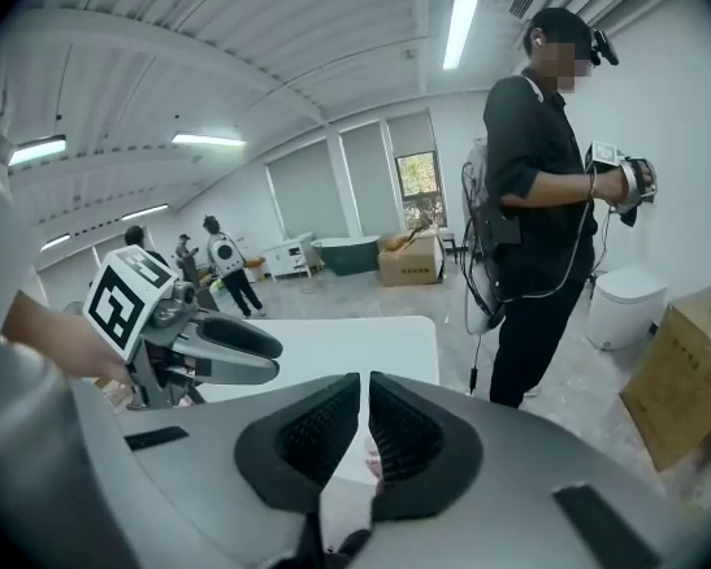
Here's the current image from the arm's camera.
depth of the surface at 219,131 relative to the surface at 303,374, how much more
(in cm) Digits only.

134

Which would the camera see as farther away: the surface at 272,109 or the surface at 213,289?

surface at 213,289

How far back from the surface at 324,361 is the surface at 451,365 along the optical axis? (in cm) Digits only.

39

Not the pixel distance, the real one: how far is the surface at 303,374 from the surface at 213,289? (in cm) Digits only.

410

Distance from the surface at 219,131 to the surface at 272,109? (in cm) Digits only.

91

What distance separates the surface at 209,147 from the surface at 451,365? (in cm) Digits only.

450

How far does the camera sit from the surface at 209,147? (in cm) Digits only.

250

